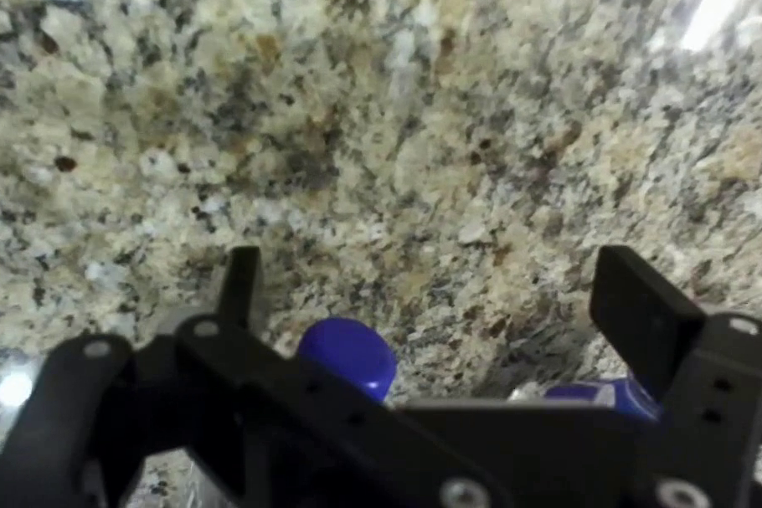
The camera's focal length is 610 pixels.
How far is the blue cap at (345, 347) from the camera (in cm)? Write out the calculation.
Real size ≈ 2.9 cm
Edge pixels: (310, 327), (394, 375)
Apparent size = sqrt((394 - 310)^2 + (375 - 327)^2) = 97 px
Depth = focal length * real size / apparent size = 610 * 2.9 / 97 = 18.2 cm
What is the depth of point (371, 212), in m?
0.201
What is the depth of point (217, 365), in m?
0.103
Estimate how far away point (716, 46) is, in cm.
19.2
